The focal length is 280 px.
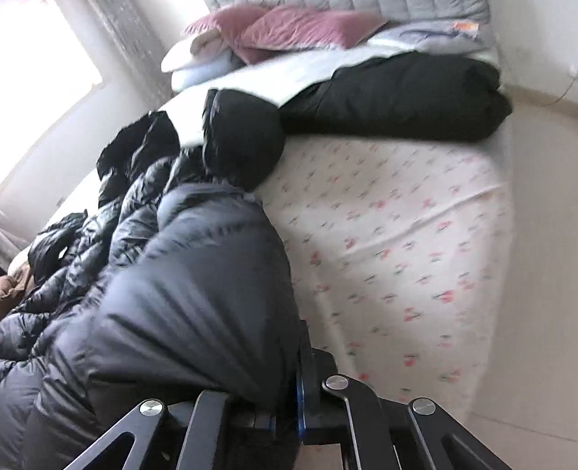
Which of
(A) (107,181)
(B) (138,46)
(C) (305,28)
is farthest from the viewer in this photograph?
(B) (138,46)

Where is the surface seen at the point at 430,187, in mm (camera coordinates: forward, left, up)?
(338, -190, 66)

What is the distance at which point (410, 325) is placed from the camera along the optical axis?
237 millimetres

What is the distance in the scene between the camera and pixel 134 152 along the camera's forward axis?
0.65m

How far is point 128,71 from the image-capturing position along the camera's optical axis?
81.42 inches

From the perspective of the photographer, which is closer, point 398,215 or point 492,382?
point 492,382

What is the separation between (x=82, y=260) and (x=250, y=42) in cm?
137.3

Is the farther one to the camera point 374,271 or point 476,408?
point 374,271

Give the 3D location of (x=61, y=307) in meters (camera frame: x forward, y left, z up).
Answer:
(0.354, 0.400, -0.118)

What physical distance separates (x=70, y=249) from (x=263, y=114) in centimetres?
52.9

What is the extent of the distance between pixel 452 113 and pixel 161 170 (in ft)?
1.81

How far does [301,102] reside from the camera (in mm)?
547

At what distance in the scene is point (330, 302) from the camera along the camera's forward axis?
285 mm

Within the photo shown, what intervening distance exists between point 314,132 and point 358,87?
12.6cm

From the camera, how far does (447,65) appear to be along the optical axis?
365 mm

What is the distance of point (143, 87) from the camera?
2.20m

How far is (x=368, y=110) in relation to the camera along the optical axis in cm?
42.8
